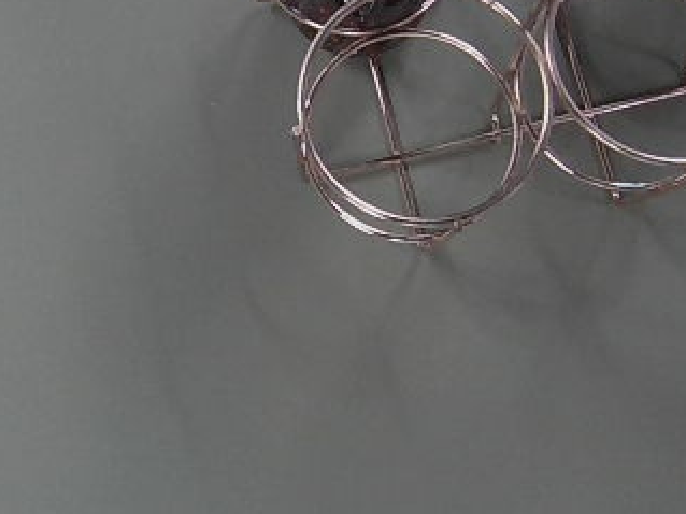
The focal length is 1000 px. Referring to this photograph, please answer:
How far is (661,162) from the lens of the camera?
0.420 meters

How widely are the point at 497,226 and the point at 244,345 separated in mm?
127

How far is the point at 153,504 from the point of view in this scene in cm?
44.9

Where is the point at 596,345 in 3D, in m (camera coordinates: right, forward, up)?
(0.111, 0.460, -0.038)

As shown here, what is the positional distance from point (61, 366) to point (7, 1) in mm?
180

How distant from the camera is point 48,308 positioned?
1.497 feet

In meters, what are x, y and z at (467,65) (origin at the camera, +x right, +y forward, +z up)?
(0.058, 0.471, 0.089)

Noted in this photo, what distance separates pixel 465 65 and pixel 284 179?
0.100 meters

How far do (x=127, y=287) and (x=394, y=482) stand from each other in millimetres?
148

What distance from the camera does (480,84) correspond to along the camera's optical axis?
471 millimetres

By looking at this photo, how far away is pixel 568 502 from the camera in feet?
1.487

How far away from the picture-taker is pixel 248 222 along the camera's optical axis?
1.516 feet

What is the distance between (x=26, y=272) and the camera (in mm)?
458

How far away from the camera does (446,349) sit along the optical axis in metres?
0.459

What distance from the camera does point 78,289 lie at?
457 mm

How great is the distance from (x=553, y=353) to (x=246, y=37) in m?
0.202

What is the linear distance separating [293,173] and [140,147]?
7.3cm

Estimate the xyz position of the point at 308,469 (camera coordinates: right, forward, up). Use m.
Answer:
(-0.016, 0.452, -0.094)
